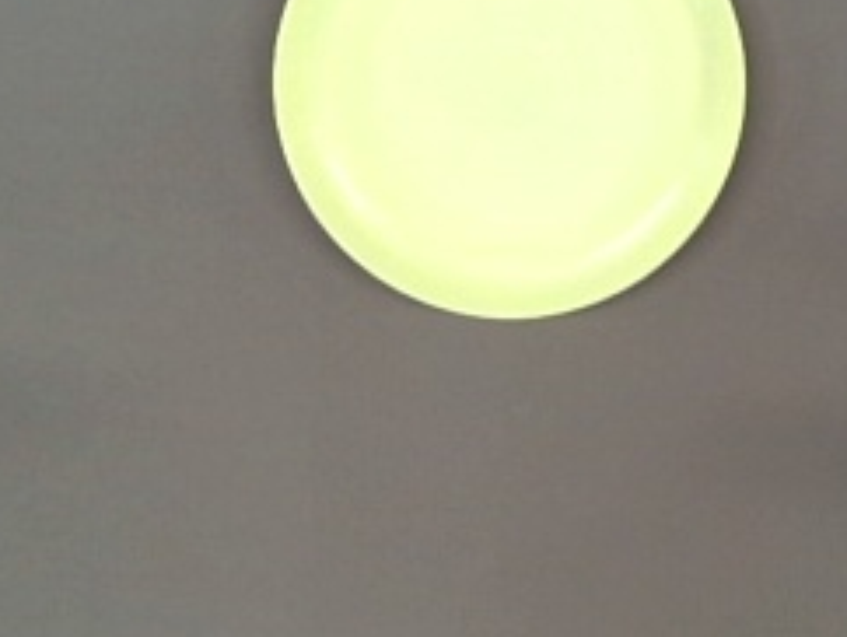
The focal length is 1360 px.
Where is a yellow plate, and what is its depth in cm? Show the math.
Pixel: (509, 68)
Endpoints: (274, 82), (743, 82)
Span in the image = 743 - 274 = 469 px
Physical span ≈ 18.4 cm
Depth = focal length * physical span / span in the image = 1360 * 18.4 / 469 = 53.4 cm
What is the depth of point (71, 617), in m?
0.612
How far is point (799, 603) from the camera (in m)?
0.600
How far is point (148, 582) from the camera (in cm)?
60.6
